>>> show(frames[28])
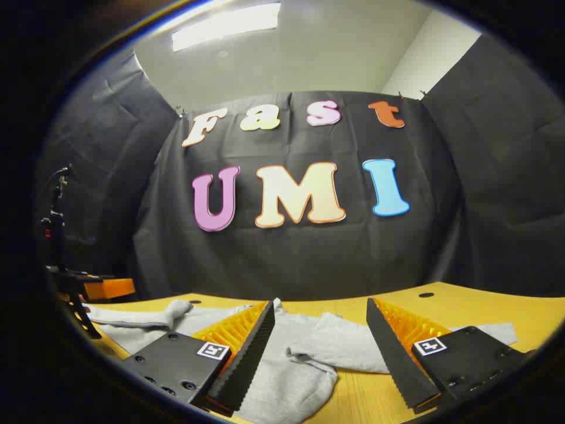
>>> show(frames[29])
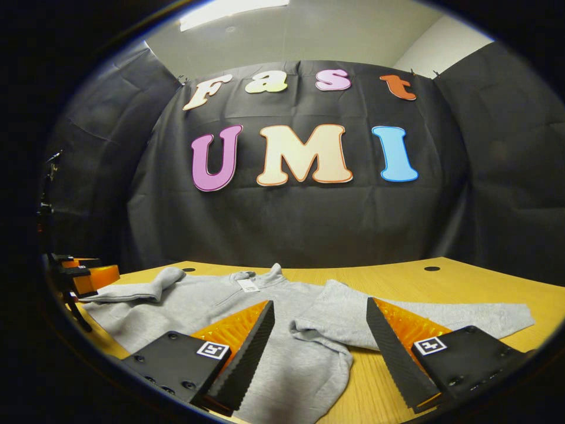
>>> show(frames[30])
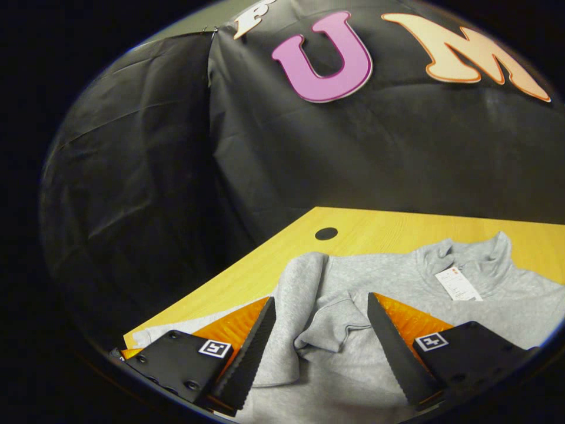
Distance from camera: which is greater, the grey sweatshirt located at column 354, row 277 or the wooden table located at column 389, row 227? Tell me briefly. The more distant is the wooden table.
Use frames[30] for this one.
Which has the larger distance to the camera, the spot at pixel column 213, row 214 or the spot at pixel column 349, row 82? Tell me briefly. The spot at pixel column 213, row 214 sits farther back.
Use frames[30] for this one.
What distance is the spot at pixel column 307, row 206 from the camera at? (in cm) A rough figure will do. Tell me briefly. Close to 64 centimeters.
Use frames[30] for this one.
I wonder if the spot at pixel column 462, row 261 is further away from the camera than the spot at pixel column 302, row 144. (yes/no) no
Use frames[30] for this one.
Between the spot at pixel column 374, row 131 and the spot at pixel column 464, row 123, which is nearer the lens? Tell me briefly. Going with the spot at pixel column 464, row 123.
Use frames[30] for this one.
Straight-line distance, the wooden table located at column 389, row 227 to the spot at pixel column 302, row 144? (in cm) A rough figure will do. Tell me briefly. Somewhere around 35 centimeters.
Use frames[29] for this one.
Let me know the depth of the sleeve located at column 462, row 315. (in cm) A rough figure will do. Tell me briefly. 15 centimeters.
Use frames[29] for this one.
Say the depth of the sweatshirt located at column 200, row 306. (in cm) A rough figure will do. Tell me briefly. The camera is 31 centimeters from the sweatshirt located at column 200, row 306.
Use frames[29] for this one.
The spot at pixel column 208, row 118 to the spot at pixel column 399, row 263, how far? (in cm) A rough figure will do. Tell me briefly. It comes to 118 centimeters.
